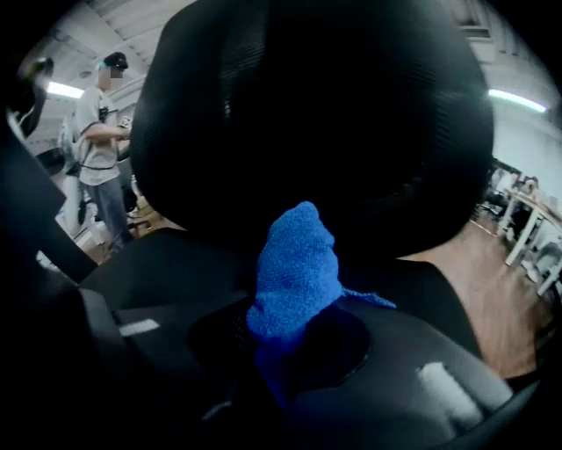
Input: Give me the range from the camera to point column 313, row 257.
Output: Approx. 3.1 inches.
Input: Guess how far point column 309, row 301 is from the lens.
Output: Approx. 2.7 inches.
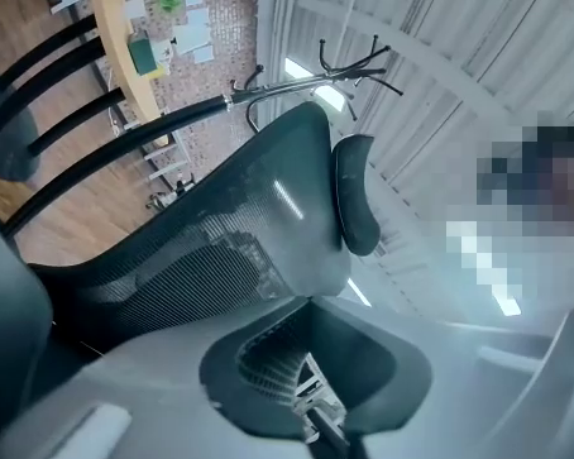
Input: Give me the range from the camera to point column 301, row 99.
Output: Approx. 99.4 inches.
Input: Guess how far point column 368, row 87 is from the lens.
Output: Approx. 70.0 inches.
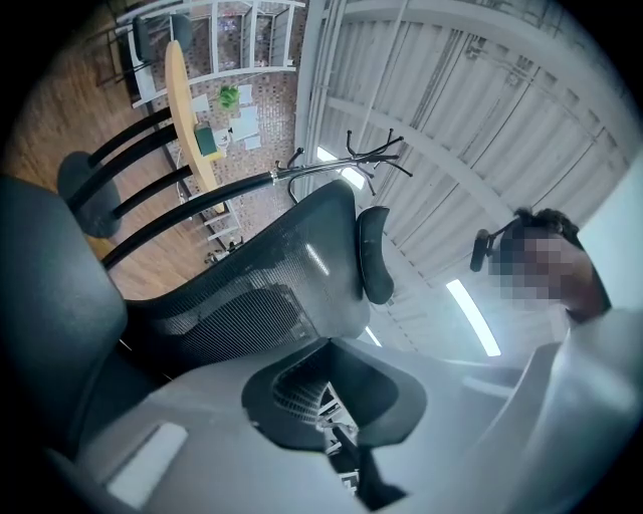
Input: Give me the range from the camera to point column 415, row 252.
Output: Approx. 89.8 inches.
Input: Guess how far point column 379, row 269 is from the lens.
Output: Approx. 19.2 inches.
